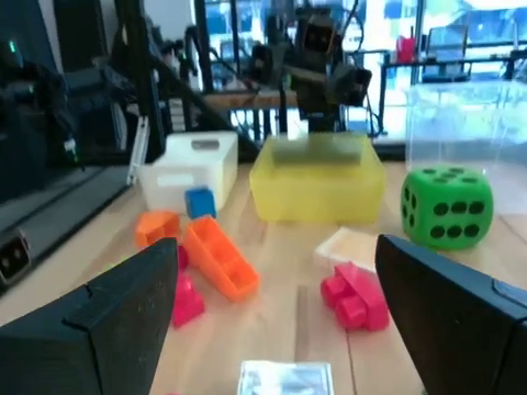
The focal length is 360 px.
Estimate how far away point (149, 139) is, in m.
0.762
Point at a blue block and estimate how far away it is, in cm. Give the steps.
Location: (200, 195)
Opposite edges: (186, 203), (213, 202)
Apparent span = √((213 - 186)² + (203 - 202)²) = 27 px
Actual span ≈ 3.6 cm
Distance from the camera = focal length · actual span / apparent span = 360 · 3.6 / 27 = 48.0 cm
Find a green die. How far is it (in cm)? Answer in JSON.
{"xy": [446, 192], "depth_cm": 39.3}
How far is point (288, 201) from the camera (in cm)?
51.0
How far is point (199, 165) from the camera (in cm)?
50.7
